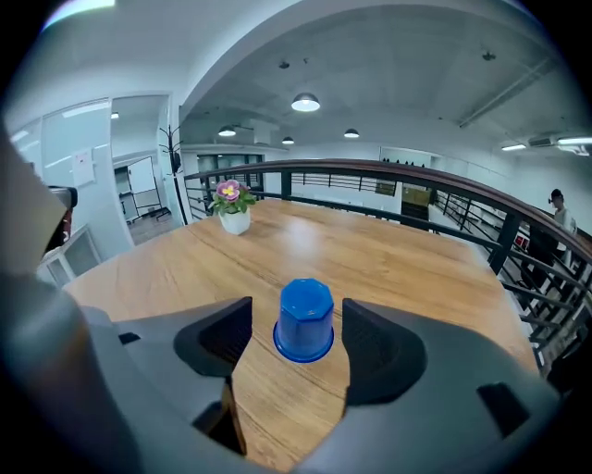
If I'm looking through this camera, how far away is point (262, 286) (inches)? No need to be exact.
Approximately 9in
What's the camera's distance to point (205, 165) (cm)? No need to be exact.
Approximately 408cm
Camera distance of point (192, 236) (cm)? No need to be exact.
Approximately 37cm
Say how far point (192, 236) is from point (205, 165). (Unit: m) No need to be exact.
Approximately 5.26m
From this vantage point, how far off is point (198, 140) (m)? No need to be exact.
Approximately 3.19m
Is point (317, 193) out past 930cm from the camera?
No
